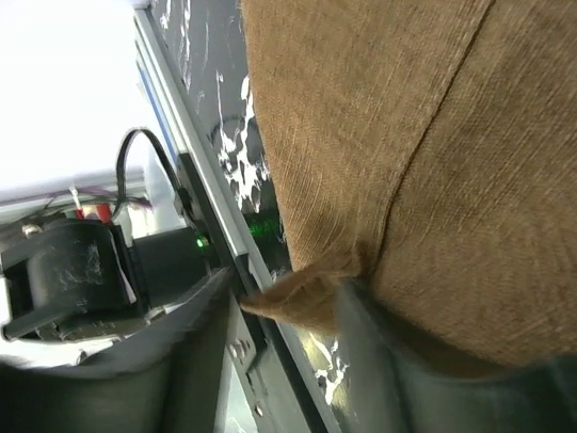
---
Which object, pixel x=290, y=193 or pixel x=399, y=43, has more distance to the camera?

Pixel x=290, y=193 is farther.

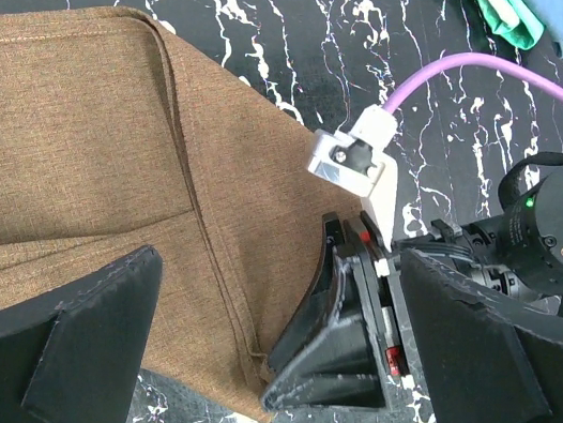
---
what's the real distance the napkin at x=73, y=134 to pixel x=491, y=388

282 millimeters or so.

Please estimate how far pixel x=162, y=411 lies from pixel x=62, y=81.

approx 237 millimeters

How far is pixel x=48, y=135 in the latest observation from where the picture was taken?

274 millimeters, roughly.

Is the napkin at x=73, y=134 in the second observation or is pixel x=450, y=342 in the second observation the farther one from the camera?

The farther one is the napkin at x=73, y=134 in the second observation.

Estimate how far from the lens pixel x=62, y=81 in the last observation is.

About 277 millimeters.

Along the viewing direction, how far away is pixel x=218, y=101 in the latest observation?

Depth: 304 millimeters.

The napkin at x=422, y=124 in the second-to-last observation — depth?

Around 106 millimeters.

